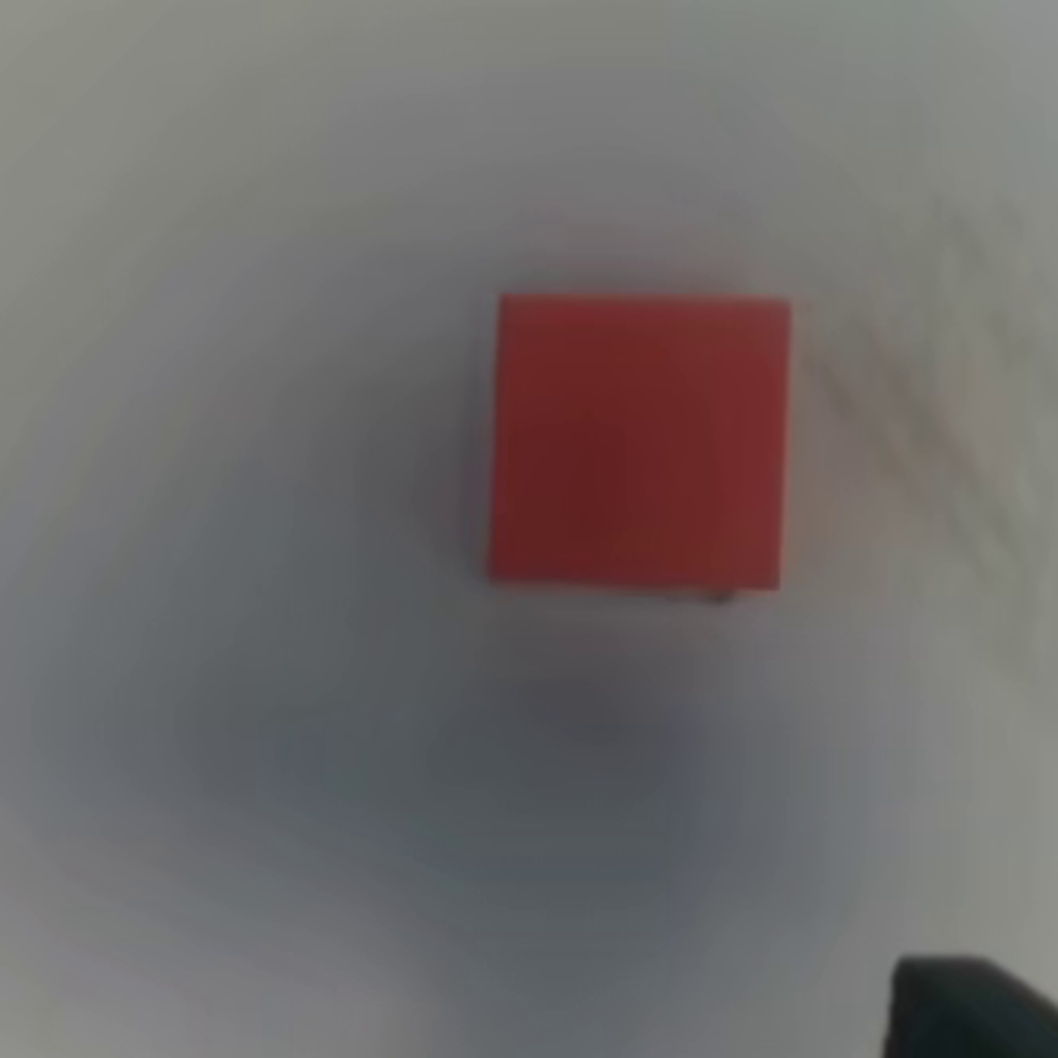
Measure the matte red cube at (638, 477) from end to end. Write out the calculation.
Physical size ≈ 4.2 cm
Edges: (635, 591), (645, 294)
Apparent size = sqrt((645 - 635)^2 + (591 - 294)^2) = 297 px
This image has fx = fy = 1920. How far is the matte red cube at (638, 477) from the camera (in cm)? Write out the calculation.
Depth = focal length * physical size / apparent size = 1920 * 4.2 / 297 = 27.2 cm
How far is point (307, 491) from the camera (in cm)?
32.2
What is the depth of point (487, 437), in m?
0.318
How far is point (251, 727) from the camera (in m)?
0.321
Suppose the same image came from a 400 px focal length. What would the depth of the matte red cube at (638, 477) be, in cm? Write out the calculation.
Depth = focal length * physical size / apparent size = 400 * 4.2 / 297 = 5.7 cm
